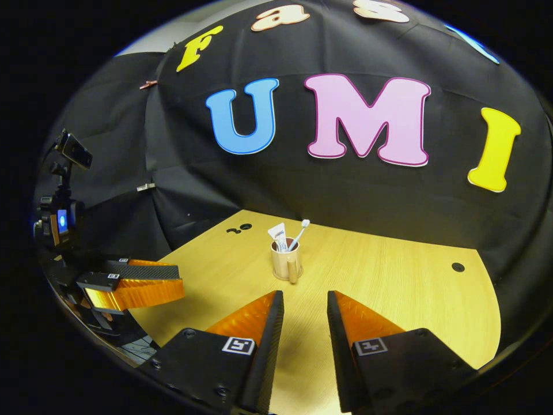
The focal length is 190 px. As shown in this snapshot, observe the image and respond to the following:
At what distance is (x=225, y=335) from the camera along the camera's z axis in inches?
3.16

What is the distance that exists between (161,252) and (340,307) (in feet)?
3.704

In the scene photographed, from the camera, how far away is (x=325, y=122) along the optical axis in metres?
0.472

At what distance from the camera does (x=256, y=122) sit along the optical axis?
1.860 ft

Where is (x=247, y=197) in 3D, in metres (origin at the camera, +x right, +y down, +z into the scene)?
(-0.133, -0.049, 0.838)

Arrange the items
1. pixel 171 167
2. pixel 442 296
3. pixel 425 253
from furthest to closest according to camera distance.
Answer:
pixel 171 167 → pixel 425 253 → pixel 442 296

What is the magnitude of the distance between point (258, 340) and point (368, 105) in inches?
22.31

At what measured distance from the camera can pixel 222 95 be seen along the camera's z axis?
0.548 m

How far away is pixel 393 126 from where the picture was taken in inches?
15.16

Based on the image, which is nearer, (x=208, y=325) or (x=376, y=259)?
(x=208, y=325)

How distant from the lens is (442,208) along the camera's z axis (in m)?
0.422

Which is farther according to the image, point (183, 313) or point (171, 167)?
point (171, 167)

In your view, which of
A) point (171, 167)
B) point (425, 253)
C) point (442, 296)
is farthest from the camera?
point (171, 167)

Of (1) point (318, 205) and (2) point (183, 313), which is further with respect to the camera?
(1) point (318, 205)

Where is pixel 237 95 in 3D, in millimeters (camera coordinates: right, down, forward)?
(-155, -440, 533)

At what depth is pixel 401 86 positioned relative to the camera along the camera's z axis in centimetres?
30.4

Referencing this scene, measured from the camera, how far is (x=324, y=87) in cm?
41.3

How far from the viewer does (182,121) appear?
2.317ft

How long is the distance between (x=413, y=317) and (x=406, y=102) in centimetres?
62.3

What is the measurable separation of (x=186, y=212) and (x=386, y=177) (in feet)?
3.165

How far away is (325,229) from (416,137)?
1.673 feet

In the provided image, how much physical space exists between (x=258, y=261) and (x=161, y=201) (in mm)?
700

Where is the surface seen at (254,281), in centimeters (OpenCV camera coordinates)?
(-6.7, 23.3, 48.1)
